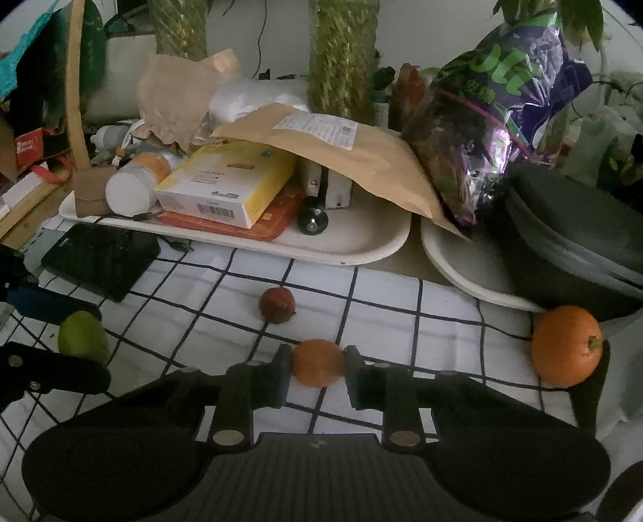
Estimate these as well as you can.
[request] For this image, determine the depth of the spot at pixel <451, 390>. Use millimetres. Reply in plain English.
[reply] From the lens, the spot at pixel <451, 390> is about 78 millimetres away.
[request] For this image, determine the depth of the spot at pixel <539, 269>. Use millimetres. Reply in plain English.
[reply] From the lens, the spot at pixel <539, 269> is about 149 millimetres away.
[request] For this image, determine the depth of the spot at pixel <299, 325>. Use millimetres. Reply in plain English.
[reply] From the lens, the spot at pixel <299, 325> is about 180 millimetres away.
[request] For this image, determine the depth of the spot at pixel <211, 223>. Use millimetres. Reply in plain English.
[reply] From the lens, the spot at pixel <211, 223> is about 244 millimetres away.
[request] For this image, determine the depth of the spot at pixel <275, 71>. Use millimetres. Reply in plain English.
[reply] From the lens, the spot at pixel <275, 71> is about 700 millimetres away.
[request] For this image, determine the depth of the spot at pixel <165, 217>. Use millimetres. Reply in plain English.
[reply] From the lens, the spot at pixel <165, 217> is about 244 millimetres away.
